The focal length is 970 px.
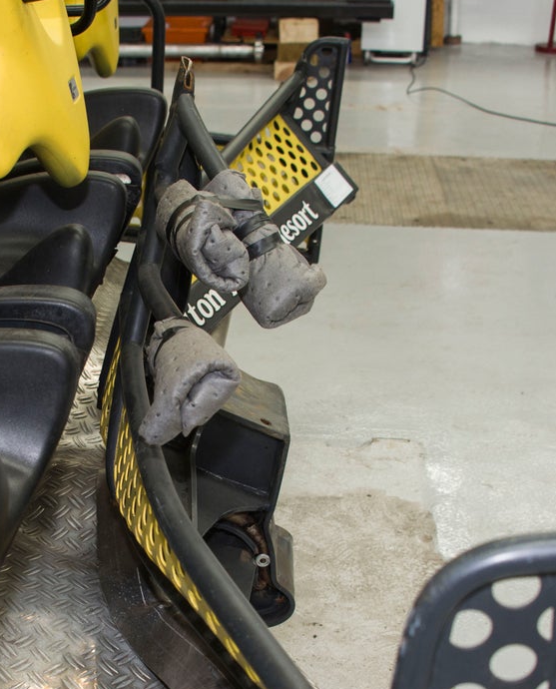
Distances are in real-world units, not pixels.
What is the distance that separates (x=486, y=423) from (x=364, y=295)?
712 millimetres

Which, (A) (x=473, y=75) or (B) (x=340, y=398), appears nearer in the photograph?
(B) (x=340, y=398)

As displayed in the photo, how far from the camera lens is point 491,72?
5.60m

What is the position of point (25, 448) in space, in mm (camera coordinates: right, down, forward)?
(-242, 100, 924)

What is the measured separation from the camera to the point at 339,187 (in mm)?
1750

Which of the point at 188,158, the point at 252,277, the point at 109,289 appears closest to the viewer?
the point at 252,277

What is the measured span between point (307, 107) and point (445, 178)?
2.03m

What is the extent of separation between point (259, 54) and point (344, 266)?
3024mm

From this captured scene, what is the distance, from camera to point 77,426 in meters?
1.57

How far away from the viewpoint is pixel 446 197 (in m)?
3.50

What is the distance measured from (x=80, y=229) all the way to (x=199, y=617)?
530 mm

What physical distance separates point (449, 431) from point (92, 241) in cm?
102

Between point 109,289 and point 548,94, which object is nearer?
point 109,289

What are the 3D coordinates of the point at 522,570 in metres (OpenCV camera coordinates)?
(0.13, 0.12, 0.50)

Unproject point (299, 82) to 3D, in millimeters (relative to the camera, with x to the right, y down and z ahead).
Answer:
(38, -463, 1745)

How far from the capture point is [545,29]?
6497 millimetres

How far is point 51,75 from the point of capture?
1.23 m

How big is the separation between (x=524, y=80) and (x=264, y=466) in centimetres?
453

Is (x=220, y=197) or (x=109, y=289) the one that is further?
(x=109, y=289)

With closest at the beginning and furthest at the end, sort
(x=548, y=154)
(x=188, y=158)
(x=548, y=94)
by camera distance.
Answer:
(x=188, y=158)
(x=548, y=154)
(x=548, y=94)

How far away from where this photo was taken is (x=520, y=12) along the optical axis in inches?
254

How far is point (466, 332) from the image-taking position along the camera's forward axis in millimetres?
2486

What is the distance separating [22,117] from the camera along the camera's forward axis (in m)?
1.17
